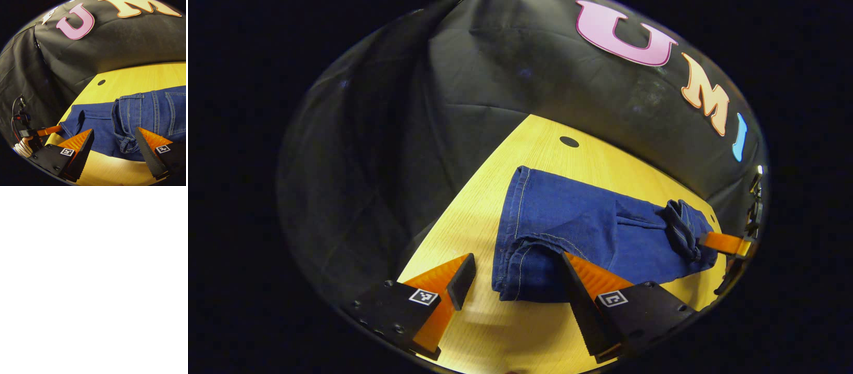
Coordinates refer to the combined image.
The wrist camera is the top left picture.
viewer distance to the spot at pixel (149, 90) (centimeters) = 25.3
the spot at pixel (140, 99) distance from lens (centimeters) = 19.5
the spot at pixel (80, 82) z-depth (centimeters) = 75.6
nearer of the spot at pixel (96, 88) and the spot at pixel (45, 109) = spot at pixel (96, 88)
